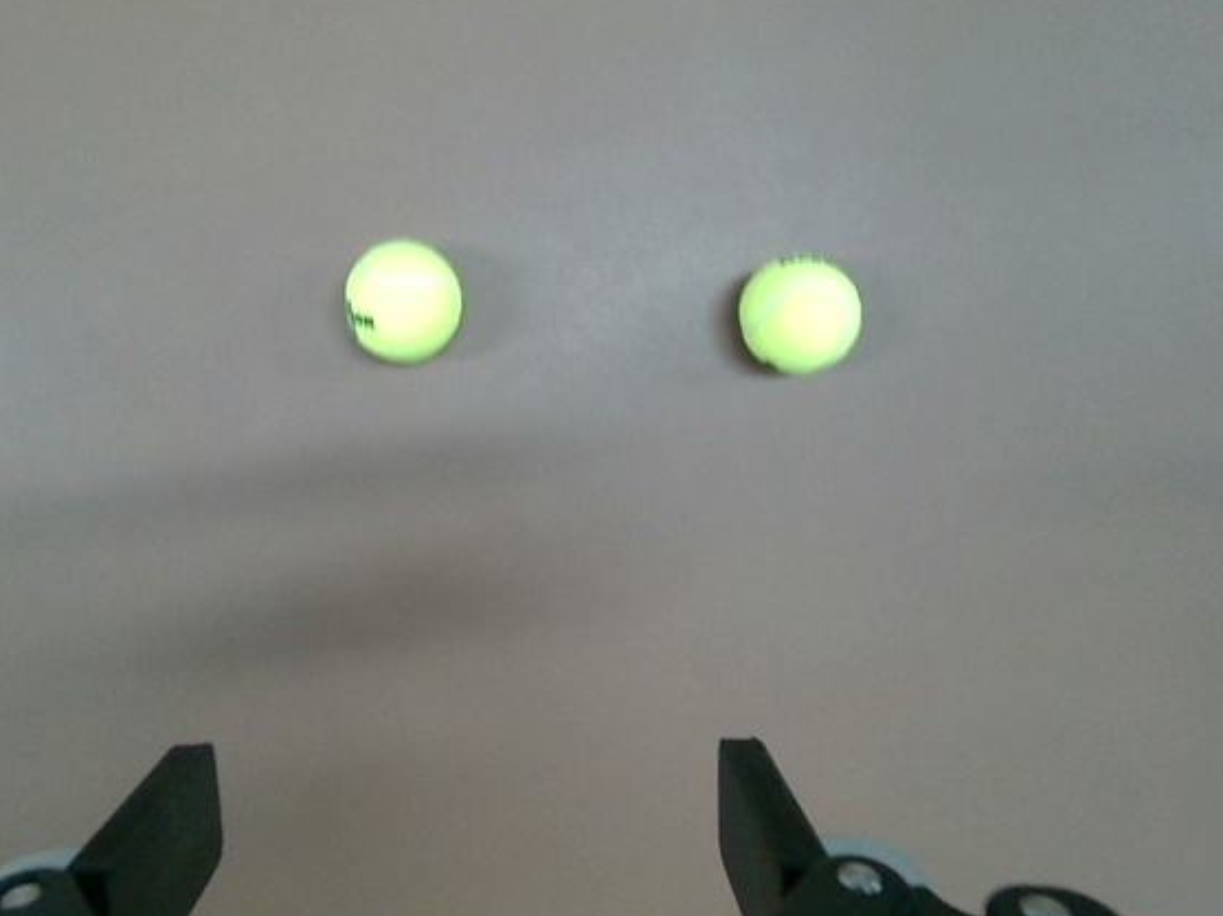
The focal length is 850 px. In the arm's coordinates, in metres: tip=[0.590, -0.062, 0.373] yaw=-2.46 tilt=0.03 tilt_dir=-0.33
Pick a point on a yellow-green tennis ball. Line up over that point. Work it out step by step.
Yellow-green tennis ball: at (400, 288)
Going straight down, the gripper lands at: (512, 487)
Gap right in the picture ≈ -0.059 m
Gap up in the picture ≈ 0.120 m
Picture right, in the arm's axes = (cos(yaw), sin(yaw)) = (cos(-2.46), sin(-2.46)) = (-0.777, -0.630)
Picture up, in the arm's axes = (-sin(yaw), cos(yaw)) = (0.630, -0.777)
Move = gap right × picture right + gap up × picture up = -0.059 × (-0.777, -0.630) + 0.120 × (0.630, -0.777) = (0.121, -0.056) m
Goal = tip + move = (0.590, -0.062) + (0.121, -0.056) = (0.711, -0.118) m
Length of the move = √(0.121² + (-0.056)²) = 0.133 m
Lined up to begin with (within 0.02 m)? 0.133 ≥ 0.02, so no
